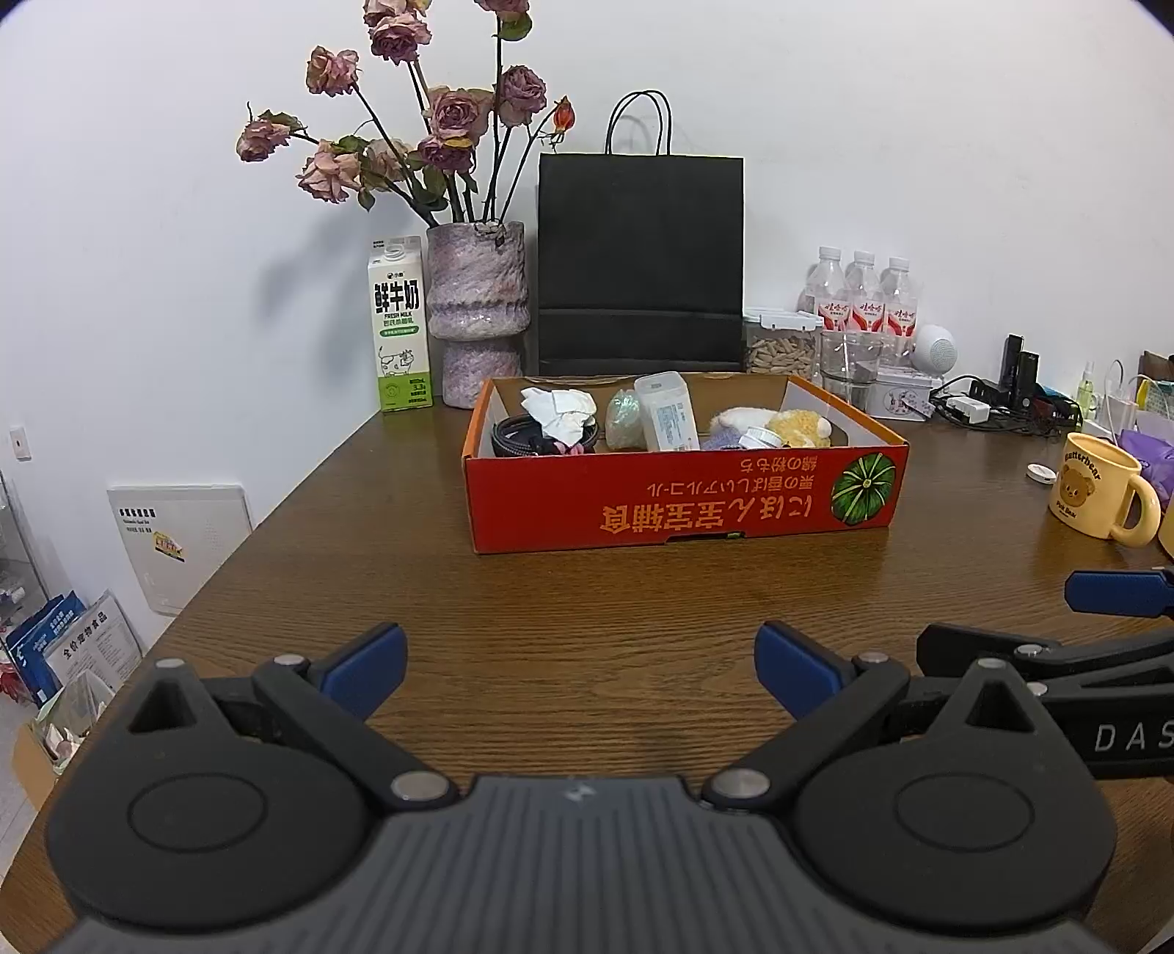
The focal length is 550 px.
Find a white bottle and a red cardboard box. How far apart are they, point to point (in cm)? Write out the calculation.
White bottle: at (666, 420), depth: about 43.1 cm
Red cardboard box: at (683, 507), depth: about 36.6 cm
Difference across the image: about 6.7 cm
Depth difference = 43.1 - 36.6 = 6.5 cm
Distance = sqrt(difference across the image^2 + depth difference^2) = sqrt(6.7^2 + 6.5^2) = 9.3 cm
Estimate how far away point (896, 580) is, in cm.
32.8
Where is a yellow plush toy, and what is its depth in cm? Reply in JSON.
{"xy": [800, 428], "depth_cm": 45.1}
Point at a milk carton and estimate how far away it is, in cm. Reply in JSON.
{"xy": [398, 323], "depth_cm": 66.6}
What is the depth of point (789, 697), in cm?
11.7
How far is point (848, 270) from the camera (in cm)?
69.9
